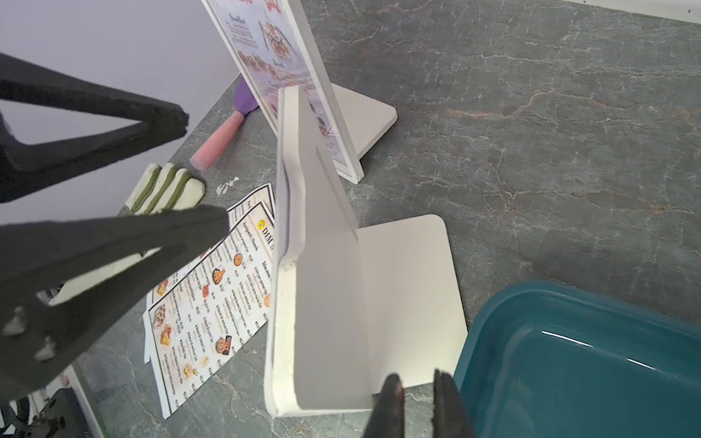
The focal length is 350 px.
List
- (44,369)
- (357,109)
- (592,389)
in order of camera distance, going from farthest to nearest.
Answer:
(357,109) > (592,389) > (44,369)

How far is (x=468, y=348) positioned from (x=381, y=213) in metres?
0.19

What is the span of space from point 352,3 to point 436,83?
0.24m

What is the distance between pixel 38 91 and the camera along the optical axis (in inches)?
5.46

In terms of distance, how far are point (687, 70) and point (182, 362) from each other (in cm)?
61.9

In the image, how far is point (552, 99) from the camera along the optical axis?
35.0cm

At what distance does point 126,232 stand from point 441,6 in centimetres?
50.3

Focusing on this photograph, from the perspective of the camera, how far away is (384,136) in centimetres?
44.1

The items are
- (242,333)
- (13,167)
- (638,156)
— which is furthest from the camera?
(242,333)

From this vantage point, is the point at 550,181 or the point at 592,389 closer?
the point at 592,389

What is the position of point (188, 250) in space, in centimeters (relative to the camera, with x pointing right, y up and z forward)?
(-5.8, -1.0, 14.7)

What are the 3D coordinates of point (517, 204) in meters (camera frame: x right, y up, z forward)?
(0.168, 0.014, 0.330)

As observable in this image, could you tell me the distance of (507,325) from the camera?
0.908ft

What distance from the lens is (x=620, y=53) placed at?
330 millimetres

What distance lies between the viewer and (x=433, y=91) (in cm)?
43.1

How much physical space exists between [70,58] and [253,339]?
1.468ft

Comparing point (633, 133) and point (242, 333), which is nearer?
point (633, 133)

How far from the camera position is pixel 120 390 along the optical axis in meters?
0.49

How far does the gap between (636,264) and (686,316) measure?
4.8 cm

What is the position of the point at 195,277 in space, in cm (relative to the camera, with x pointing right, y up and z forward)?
(-19.0, -6.7, 50.0)

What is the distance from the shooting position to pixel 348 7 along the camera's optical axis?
576 mm

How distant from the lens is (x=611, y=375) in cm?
24.6
